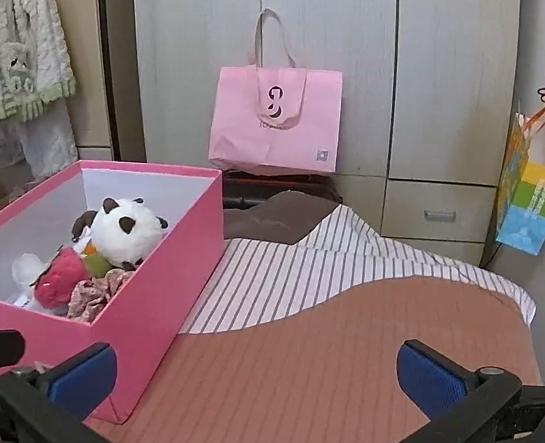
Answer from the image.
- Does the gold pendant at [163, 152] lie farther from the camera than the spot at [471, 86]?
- I can't find the gold pendant in this picture.
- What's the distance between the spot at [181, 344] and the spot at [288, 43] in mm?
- The spot at [288, 43] lies at a distance from the spot at [181, 344] of about 889 mm.
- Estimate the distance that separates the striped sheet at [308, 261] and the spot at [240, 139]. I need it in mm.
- The actual distance between the striped sheet at [308, 261] and the spot at [240, 139] is close to 590 mm.
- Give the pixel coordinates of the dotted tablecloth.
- I don't see any dotted tablecloth in this image.
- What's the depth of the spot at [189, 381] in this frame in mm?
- The distance from the camera to the spot at [189, 381] is 352 mm.
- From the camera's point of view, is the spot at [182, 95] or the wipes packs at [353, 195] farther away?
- I can't see the wipes packs here.
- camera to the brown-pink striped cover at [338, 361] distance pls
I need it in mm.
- The distance between the camera and the brown-pink striped cover at [338, 361] comes out to 381 mm.
